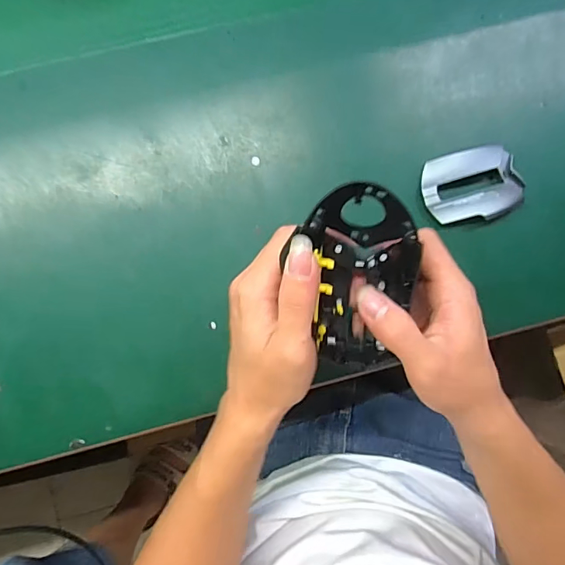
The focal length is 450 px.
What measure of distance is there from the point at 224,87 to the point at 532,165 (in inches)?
10.25

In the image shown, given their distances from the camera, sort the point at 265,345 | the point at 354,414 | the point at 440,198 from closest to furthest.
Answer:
1. the point at 265,345
2. the point at 440,198
3. the point at 354,414

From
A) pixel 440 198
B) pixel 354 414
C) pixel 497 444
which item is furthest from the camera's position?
pixel 354 414

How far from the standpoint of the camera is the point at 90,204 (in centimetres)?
36.3

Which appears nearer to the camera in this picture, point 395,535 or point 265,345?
point 265,345

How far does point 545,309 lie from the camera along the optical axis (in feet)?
1.234

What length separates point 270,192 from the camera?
368mm

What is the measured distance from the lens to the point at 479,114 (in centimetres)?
36.7

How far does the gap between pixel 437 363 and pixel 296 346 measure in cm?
8.0

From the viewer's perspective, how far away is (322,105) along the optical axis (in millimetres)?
362

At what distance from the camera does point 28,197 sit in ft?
1.187

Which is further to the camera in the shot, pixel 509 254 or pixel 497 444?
pixel 509 254

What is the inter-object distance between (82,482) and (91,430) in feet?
2.891

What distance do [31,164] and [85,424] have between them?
0.680 feet

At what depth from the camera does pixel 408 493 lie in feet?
1.332

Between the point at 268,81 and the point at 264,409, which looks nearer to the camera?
the point at 264,409

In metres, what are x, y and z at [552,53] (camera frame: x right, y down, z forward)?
(0.225, -0.190, 0.368)

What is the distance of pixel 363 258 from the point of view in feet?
0.920

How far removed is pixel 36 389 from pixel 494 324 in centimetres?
37.8

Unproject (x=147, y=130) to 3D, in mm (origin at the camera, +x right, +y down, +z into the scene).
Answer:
(-106, -120, 366)

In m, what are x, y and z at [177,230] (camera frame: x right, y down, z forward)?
(-0.082, -0.041, 0.366)

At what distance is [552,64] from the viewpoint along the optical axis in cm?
36.8

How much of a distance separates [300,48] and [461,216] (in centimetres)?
18.5
